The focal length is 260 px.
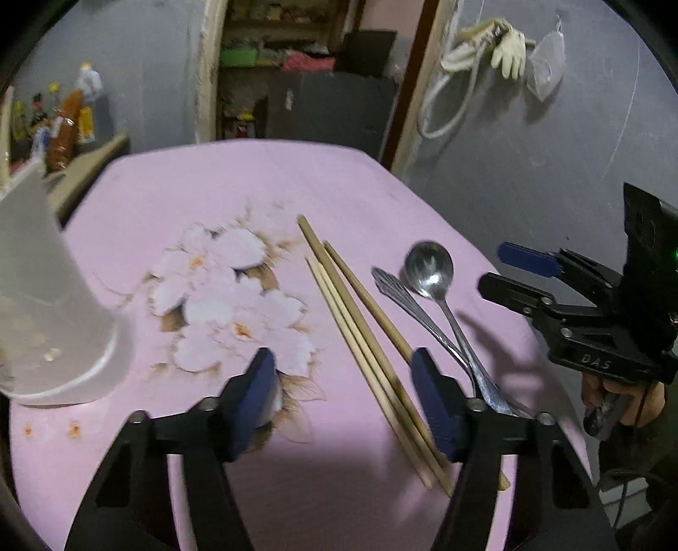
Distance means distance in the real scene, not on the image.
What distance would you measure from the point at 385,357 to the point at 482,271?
6.13 inches

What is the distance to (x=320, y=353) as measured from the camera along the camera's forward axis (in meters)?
0.16

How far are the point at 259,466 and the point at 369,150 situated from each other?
137.5 centimetres

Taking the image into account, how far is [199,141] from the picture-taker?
0.58 m

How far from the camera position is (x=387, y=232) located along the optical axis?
254mm

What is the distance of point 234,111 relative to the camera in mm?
1469

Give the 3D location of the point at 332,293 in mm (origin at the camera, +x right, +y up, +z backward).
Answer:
(-5, -5, -190)

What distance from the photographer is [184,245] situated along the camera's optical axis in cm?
19.1

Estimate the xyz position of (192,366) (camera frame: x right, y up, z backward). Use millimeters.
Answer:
(-85, -46, -127)

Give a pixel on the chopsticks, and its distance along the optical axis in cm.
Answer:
(360, 335), 16.8 cm

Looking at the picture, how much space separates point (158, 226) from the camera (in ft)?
0.67

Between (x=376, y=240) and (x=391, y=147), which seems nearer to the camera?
(x=376, y=240)

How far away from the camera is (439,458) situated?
117 mm

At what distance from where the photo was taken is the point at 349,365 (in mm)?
154

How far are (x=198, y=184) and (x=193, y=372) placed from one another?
0.23 m

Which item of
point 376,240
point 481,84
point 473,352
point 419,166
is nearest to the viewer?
point 473,352

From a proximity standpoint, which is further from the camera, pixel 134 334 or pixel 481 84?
pixel 481 84

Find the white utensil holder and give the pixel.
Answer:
(47, 305)

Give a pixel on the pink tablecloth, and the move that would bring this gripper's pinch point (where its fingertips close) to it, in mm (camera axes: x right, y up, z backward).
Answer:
(237, 182), offset (-120, 155, -141)

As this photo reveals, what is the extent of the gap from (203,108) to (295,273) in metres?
0.66
